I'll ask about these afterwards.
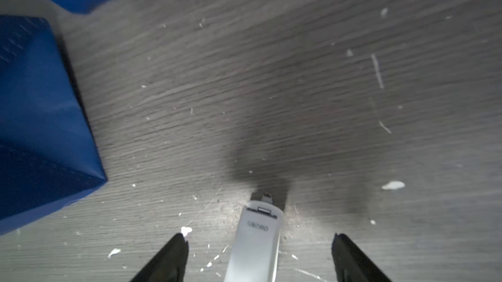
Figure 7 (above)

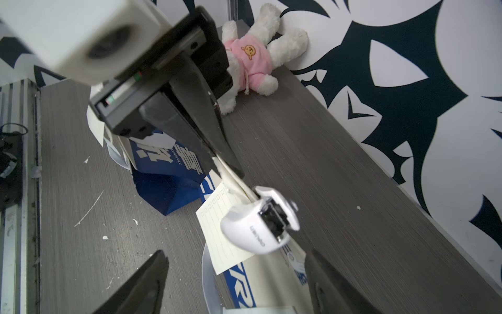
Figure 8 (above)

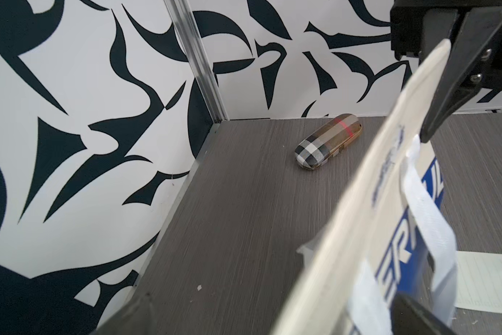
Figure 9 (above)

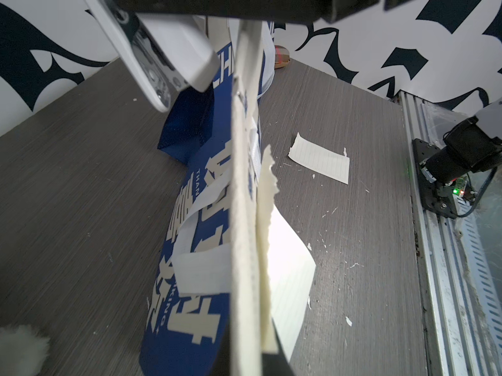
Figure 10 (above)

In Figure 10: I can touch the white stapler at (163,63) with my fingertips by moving 0.04 m to the left, 0.09 m up and 0.06 m forward.
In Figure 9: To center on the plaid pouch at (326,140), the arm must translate right.
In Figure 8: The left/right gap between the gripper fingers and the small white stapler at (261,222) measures 0.01 m to the right.
